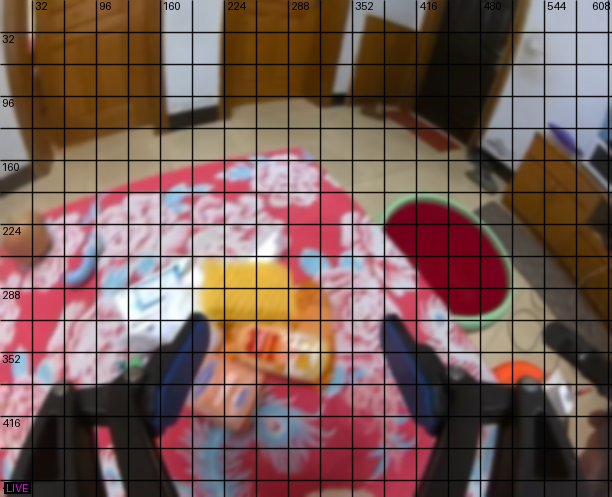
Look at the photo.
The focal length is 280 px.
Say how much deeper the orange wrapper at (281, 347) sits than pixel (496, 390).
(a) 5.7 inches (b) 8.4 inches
a
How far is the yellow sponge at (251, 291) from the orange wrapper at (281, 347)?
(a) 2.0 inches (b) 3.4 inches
a
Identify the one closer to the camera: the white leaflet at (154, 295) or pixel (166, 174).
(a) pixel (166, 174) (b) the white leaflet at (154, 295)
b
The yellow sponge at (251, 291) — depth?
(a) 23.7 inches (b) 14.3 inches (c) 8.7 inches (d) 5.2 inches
c
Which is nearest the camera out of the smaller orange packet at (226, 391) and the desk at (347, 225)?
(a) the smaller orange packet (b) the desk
a
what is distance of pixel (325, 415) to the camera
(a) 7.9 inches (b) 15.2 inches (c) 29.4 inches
a
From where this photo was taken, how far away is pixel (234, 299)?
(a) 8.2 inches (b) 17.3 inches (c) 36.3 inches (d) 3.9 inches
a
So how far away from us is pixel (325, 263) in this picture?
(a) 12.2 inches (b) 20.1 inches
a
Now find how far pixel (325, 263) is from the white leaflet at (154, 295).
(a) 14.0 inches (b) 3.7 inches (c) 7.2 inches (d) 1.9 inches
c
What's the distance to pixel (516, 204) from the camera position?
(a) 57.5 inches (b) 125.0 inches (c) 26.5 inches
a
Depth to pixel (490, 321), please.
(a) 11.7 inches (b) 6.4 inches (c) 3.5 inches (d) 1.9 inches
a
